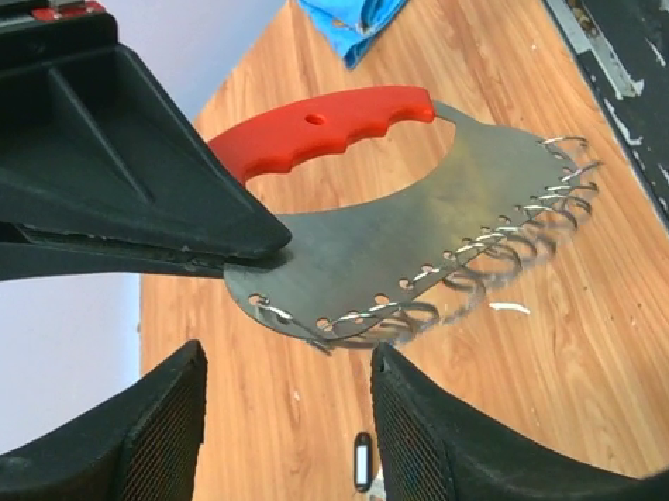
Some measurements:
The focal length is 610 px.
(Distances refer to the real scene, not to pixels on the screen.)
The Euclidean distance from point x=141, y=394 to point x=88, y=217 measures 2 inches.
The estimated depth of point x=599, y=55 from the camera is 17 inches.
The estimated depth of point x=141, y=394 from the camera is 4 inches.
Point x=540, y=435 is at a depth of 15 inches.
